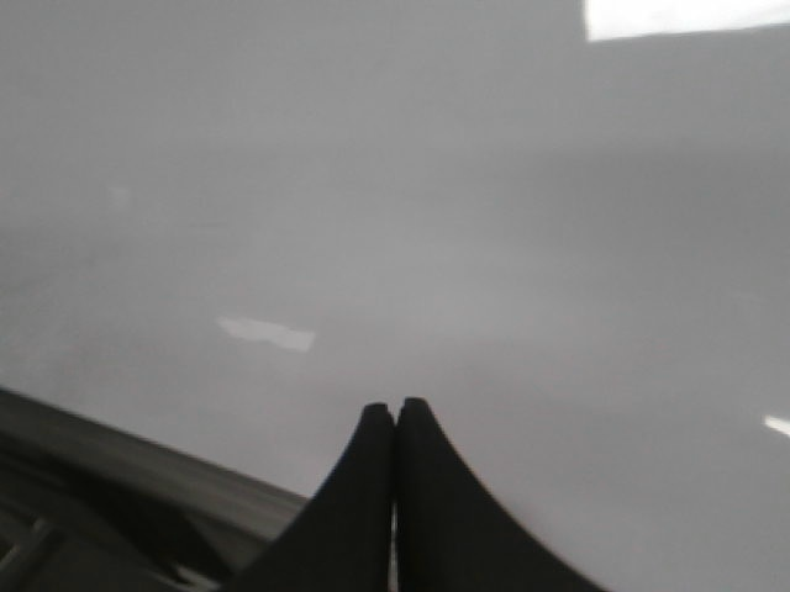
* **fingertips to the board at (494, 186):** Right by 30 mm; up by 32 mm; forward by 90 mm
